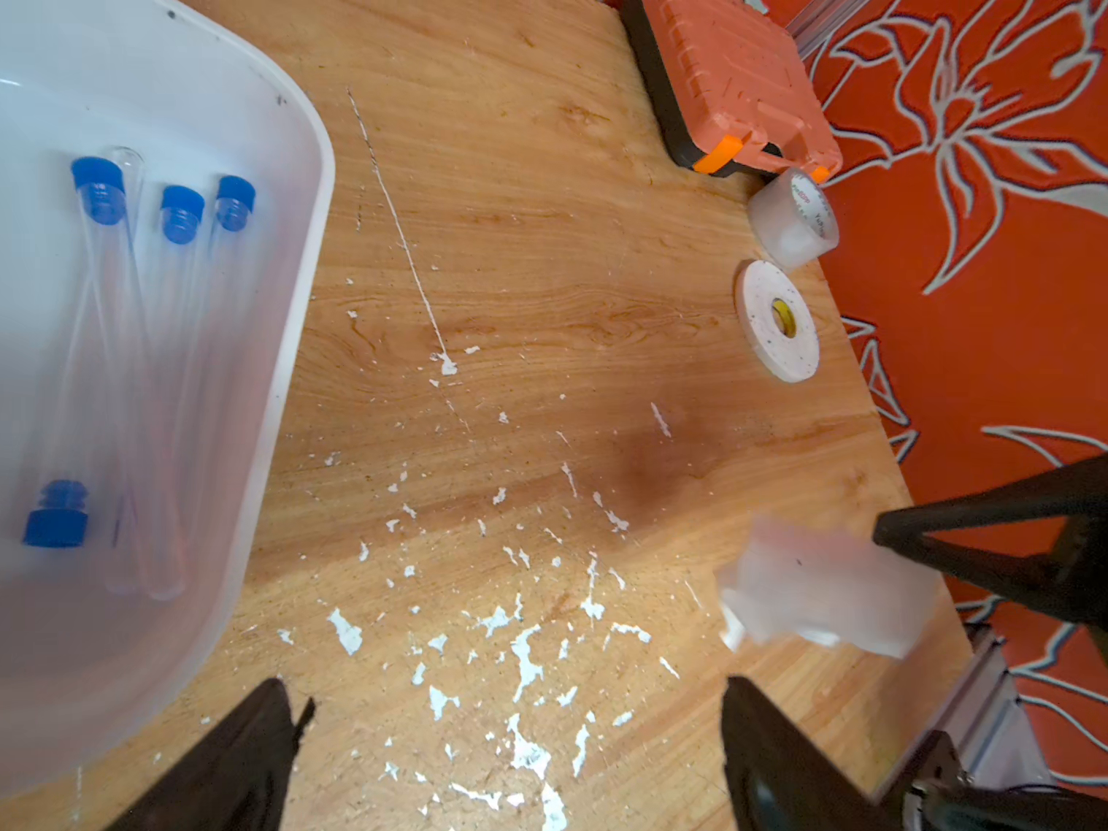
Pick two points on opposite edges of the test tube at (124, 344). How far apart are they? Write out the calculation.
Physical size ≈ 17.9 cm
Edges: (96, 157), (162, 599)
Size in the image = √((162 − 96)² + (599 − 157)²) = 447 px
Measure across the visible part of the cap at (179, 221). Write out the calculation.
Physical size ≈ 2.7 cm
Edges: (175, 242), (186, 187)
Size in the image = √((186 − 175)² + (242 − 187)²) = 56 px
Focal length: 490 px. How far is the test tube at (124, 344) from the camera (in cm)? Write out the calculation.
Depth = focal length × physical size ÷ size in the image = 490 × 17.9 ÷ 447 = 19.6 cm
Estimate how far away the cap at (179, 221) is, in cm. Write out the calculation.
Depth = focal length × physical size ÷ size in the image = 490 × 2.7 ÷ 56 = 23.6 cm
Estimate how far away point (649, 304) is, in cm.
40.4
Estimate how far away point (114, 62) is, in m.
0.204
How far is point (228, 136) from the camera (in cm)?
23.0
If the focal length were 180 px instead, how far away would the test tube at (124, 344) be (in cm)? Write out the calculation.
Depth = focal length × physical size ÷ size in the image = 180 × 17.9 ÷ 447 = 7.2 cm
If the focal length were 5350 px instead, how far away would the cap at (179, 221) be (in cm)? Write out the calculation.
Depth = focal length × physical size ÷ size in the image = 5350 × 2.7 ÷ 56 = 257.9 cm
